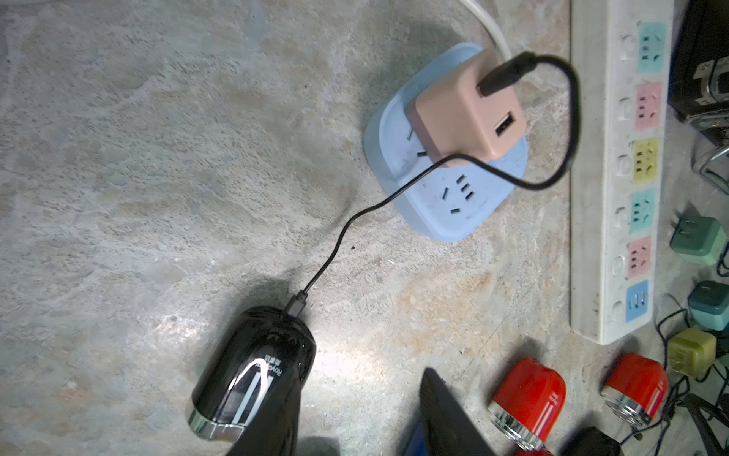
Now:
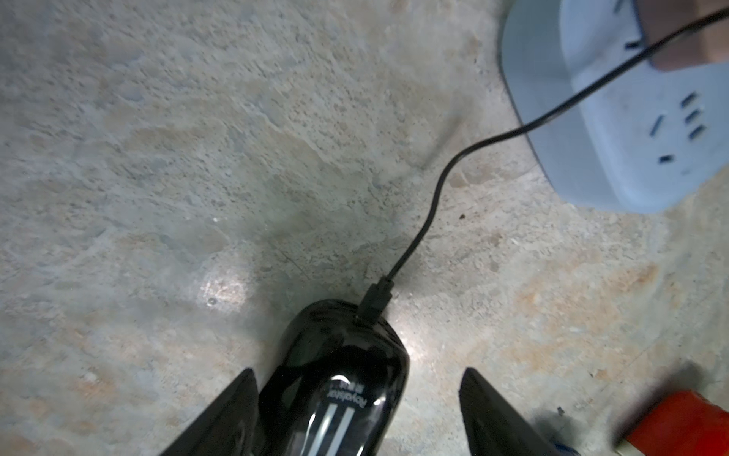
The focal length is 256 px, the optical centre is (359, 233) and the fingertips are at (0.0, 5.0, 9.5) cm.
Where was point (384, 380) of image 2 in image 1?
[295, 357]
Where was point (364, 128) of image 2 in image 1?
[281, 195]
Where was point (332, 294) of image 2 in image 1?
[263, 304]
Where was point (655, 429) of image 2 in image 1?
[507, 388]
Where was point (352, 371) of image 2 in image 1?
[272, 350]
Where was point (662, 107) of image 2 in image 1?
[445, 184]
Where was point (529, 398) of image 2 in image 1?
[418, 374]
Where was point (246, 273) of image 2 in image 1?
[199, 295]
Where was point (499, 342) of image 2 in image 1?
[390, 333]
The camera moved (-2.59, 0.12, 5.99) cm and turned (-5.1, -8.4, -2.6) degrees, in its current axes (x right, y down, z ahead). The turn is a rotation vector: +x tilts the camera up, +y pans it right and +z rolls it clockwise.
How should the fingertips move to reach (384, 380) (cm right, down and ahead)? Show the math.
Same point in image 1: (295, 357)
Lens distortion: small
With the camera's turn undone = (295, 357) rotated by (5.1, 8.4, 2.6) degrees = (331, 325)
Disparity in y = 325 - 380 = -55 px
Pixels from centre = 325 - 233 = 92 px
Depth = (focal length * move down - pixels from centre * move ahead) / disparity = (256 * 0.12 - 92 * 5.99) / (-55) = (30.72 - 551.08) / (-55) = -520.36 / (-55) = 9.5 cm
Right of the camera ~ 0.9 cm
Down from the camera ~ 5.1 cm
Offset = (right, down, depth) - fingertips = (0.9, 5.1, 9.5) - (0.0, 5.0, 9.5) = (0.9, 0.1, 0.0) cm
Would the fingertips close on that exact spot? yes
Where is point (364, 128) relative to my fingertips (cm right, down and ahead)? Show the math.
Same point in image 1: (281, 195)
Lens distortion: small
With the camera's turn undone = (281, 195) rotated by (5.1, 8.4, 2.6) degrees = (322, 170)
Disparity in x = 322 - 364 = -42 px
Pixels from centre = 322 - 359 = -37 px
Depth = (focal length * move right - pixels from centre * move ahead) / disparity = (256 * (-2.59) - (-37) * 5.99) / (-42) = (-663.04 - (-221.63)) / (-42) = -441.41 / (-42) = 10.5 cm
Right of the camera ~ 0.2 cm
Down from the camera ~ -4.0 cm
Offset = (right, down, depth) - fingertips = (0.2, -4.0, 10.5) - (0.0, 5.0, 9.5) = (0.2, -9.0, 1.0) cm
Would the fingertips close on that exact spot? no
